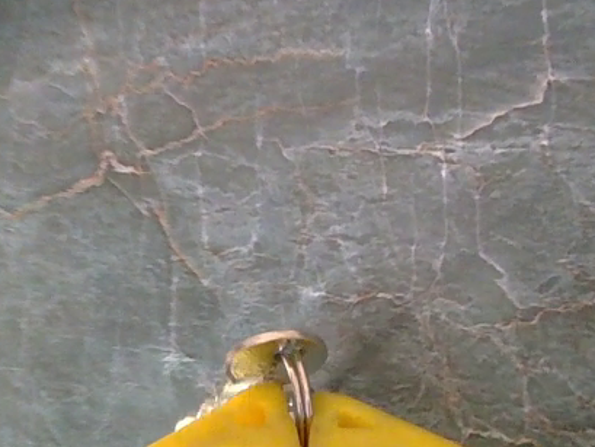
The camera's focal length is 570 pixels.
camera-to-key at (280, 360) distance = 10 centimetres
relative depth pixel (28, 130) wrt pixel (458, 224) = 6 centimetres
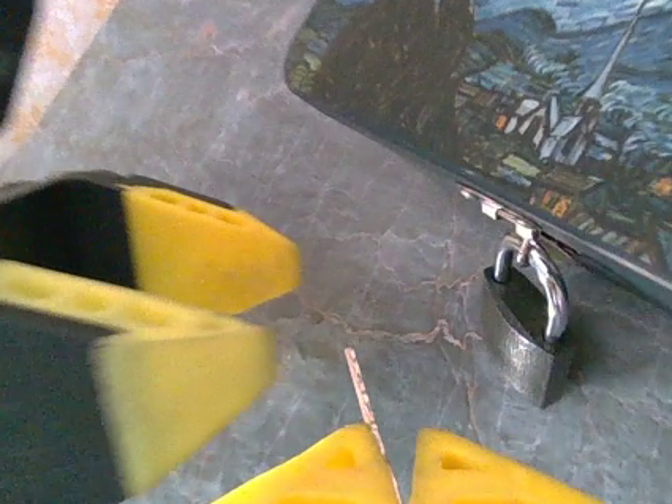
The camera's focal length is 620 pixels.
camera-to-pixel (328, 8) distance = 17 centimetres
relative depth pixel (2, 57) wrt pixel (147, 302) = 3 centimetres
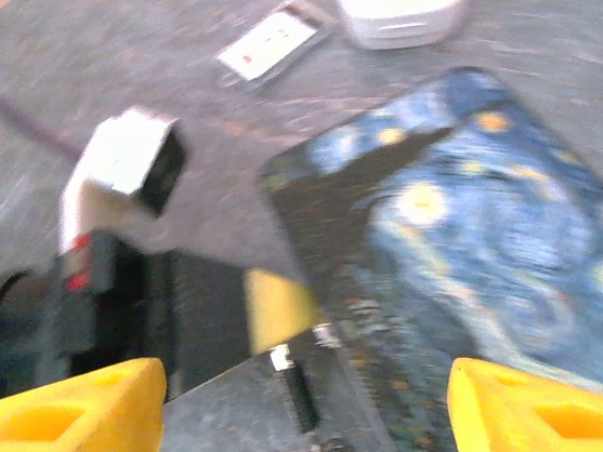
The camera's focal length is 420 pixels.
camera-to-usb flash drive at (302, 395) distance = 19 centimetres
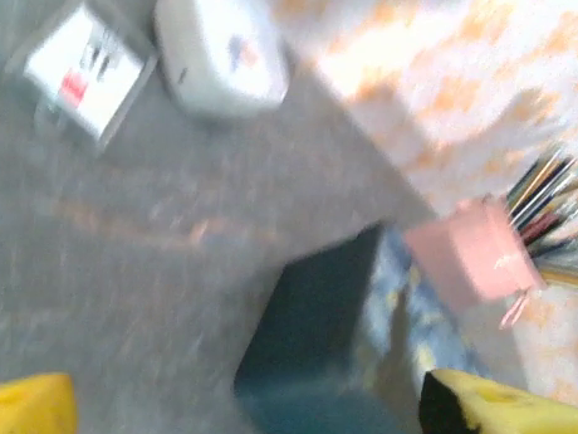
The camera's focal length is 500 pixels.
camera-to-white-and-black card at (81, 71) distance = 24 centimetres
